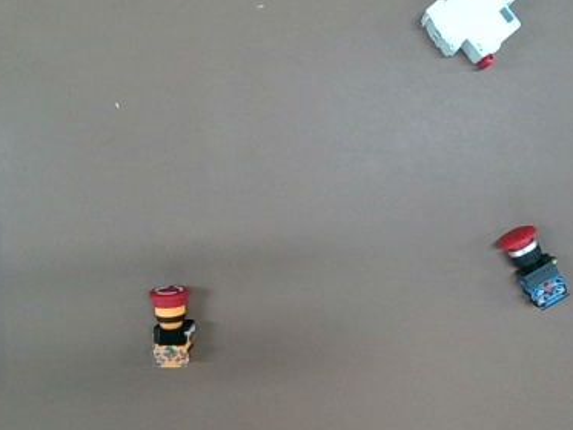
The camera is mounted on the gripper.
Measured from the camera, the spot at <544, 23> is 563 millimeters away.
Seen from the camera, the spot at <275, 8> lies at a depth of 584 millimeters.
Measured from the camera, the spot at <527, 307> is 580 millimeters away.
From where the picture was taken, the spot at <340, 112> is about 585 millimeters away.
Straight-line distance, the spot at <544, 23> to the spot at <45, 131>: 493 millimeters.
The camera is separated from the spot at <45, 131> by 611 millimeters.
